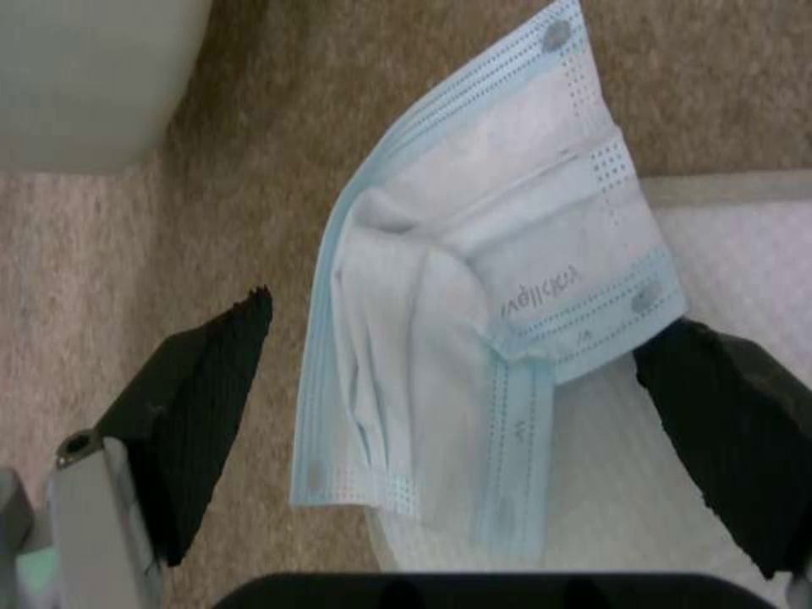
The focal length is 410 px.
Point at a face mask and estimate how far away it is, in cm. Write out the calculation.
Pixel: (495, 260)
Edges: (327, 227), (684, 310)
Span in pixels = sqrt((684 - 327)**2 + (310 - 227)**2) = 367 px
Actual span ~ 11.0 cm
Distance from the camera = focal length * actual span / span in pixels = 410 * 11.0 / 367 = 12.3 cm
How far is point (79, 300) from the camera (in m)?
0.275
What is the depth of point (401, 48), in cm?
16.7
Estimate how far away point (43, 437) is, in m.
0.288
